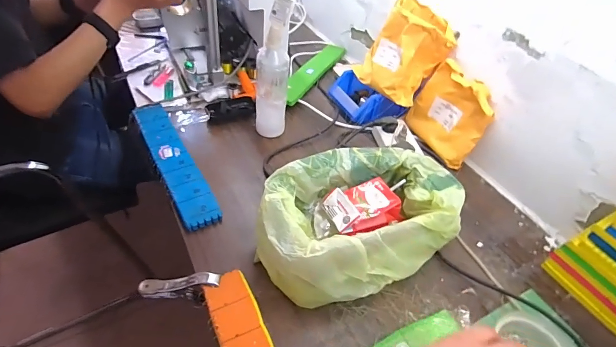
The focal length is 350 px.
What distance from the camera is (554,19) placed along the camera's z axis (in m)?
0.55

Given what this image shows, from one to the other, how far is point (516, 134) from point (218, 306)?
1.957 feet

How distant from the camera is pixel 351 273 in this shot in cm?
46.4

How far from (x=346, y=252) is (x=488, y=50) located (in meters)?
0.48

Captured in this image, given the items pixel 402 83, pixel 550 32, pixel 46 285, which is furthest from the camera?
pixel 46 285

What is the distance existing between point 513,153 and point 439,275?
29.7 cm

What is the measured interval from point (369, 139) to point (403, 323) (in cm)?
40.4

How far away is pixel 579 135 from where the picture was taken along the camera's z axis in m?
0.57

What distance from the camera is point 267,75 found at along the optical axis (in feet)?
2.17

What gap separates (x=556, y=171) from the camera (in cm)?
61.0

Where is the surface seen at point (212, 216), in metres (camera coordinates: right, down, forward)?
(-0.158, 0.071, 0.575)

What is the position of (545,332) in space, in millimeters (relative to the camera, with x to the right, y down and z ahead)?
(304, 204, 448)

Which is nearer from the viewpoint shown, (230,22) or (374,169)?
(374,169)

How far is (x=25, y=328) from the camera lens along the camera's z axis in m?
1.38

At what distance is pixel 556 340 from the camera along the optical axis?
17.25 inches

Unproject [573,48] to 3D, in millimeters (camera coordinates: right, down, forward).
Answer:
(405, -191, 533)

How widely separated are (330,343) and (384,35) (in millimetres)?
610

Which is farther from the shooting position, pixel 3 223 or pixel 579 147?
pixel 3 223

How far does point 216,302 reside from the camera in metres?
0.46

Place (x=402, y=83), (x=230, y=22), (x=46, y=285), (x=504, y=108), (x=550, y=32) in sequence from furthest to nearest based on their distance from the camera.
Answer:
(x=46, y=285) > (x=230, y=22) > (x=402, y=83) > (x=504, y=108) > (x=550, y=32)

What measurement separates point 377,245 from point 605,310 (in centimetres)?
35.8

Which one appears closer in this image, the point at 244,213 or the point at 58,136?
the point at 244,213

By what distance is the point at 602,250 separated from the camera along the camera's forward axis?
1.646 ft
